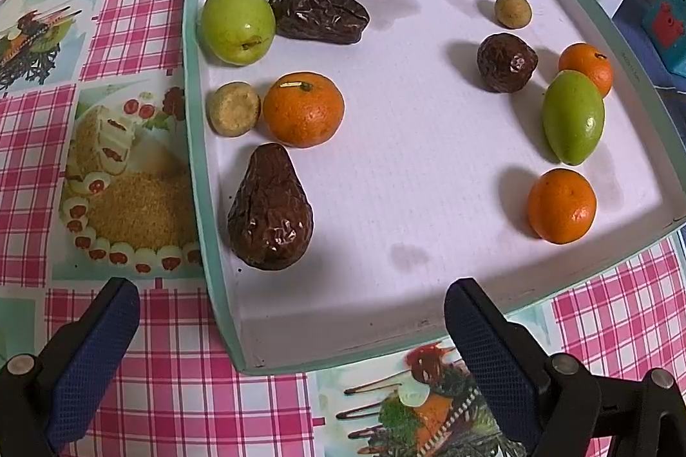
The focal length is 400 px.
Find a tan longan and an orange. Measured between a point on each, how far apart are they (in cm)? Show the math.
Tan longan: pixel (232, 109), depth ≈ 17.8 cm
Orange: pixel (303, 109), depth ≈ 16.7 cm
Offset in the image plane ≈ 3.2 cm
Depth offset = 17.8 − 16.7 = 1.1 cm
Straight-line distance = √(offset in the image plane² + depth offset²) = √(3.2² + 1.1²) = 3.4 cm
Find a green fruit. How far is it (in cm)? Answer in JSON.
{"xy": [573, 117], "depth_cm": 16.5}
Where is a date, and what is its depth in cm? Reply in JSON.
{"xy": [505, 62], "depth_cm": 18.2}
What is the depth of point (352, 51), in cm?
21.7
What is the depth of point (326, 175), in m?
0.18
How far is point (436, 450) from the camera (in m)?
0.13
